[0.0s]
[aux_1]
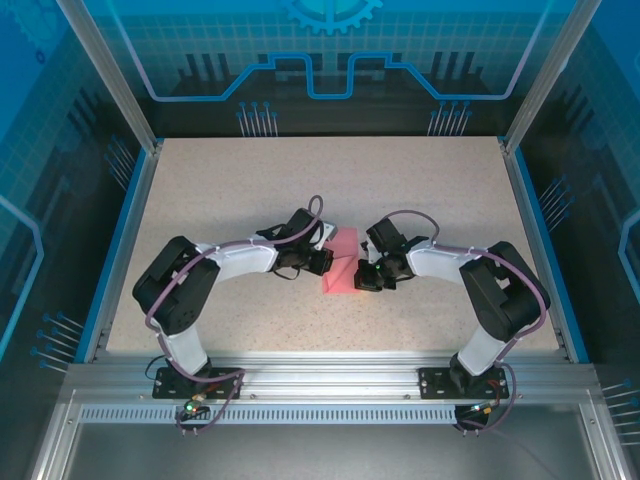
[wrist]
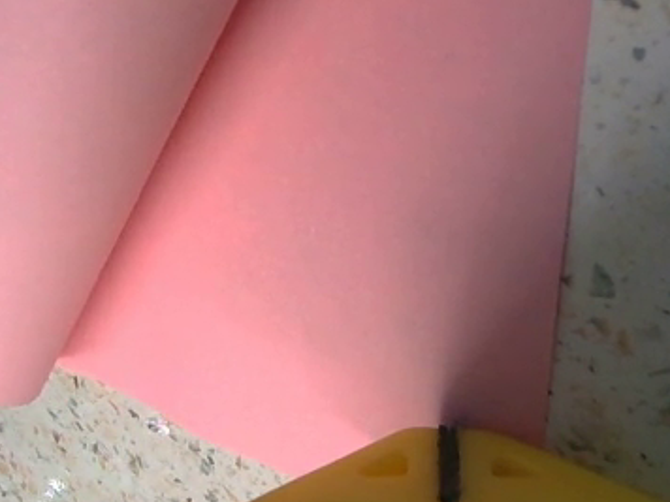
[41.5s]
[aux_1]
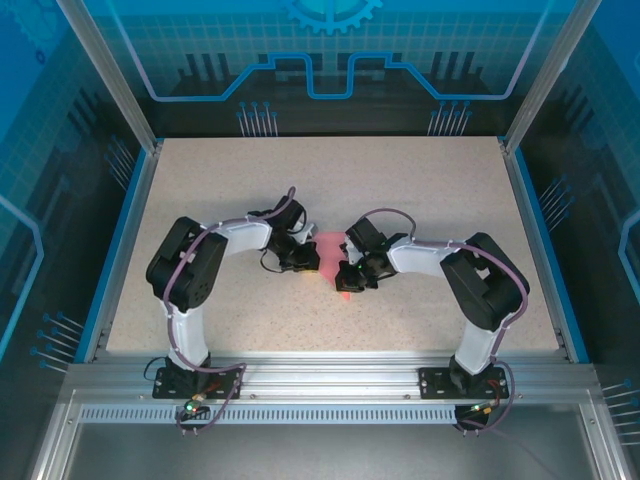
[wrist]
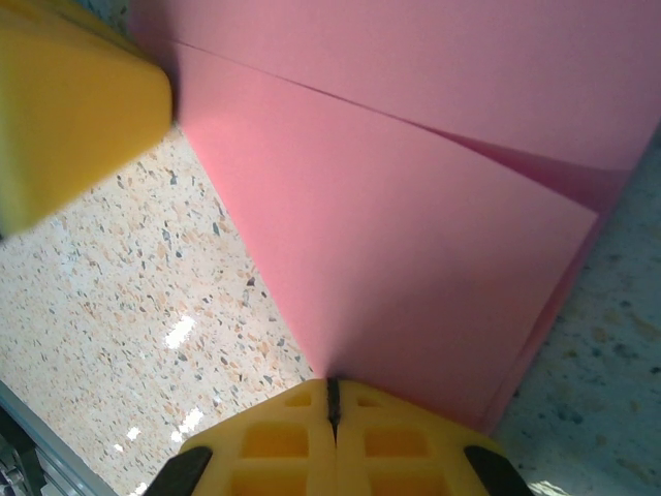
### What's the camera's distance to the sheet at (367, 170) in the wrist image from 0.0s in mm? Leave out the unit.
84

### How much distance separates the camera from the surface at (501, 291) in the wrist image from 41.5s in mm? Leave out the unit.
63

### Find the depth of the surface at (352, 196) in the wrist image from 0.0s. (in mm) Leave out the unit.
87

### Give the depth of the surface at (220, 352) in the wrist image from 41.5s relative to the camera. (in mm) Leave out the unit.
115

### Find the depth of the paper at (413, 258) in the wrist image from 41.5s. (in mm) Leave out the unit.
70

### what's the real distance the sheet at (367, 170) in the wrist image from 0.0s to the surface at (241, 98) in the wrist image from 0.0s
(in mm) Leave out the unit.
19

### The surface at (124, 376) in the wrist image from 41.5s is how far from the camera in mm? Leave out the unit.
158

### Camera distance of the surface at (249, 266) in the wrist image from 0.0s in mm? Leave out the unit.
102

